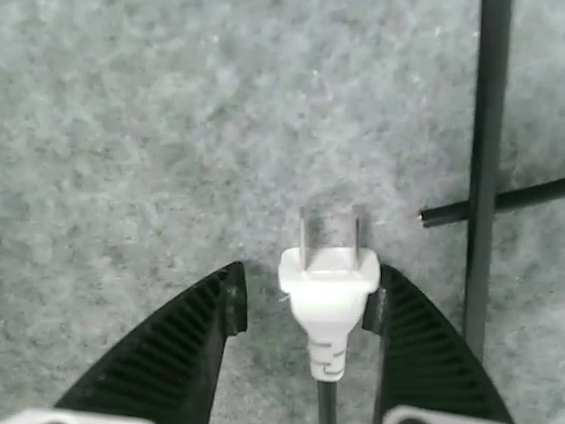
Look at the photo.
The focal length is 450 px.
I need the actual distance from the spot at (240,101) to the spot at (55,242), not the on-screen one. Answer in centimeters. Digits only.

6.4

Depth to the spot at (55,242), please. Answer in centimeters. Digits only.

12.2

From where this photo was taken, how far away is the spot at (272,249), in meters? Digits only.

0.119

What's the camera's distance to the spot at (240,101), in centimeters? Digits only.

10.1

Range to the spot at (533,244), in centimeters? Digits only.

11.3

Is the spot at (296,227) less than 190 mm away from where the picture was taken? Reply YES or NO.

YES

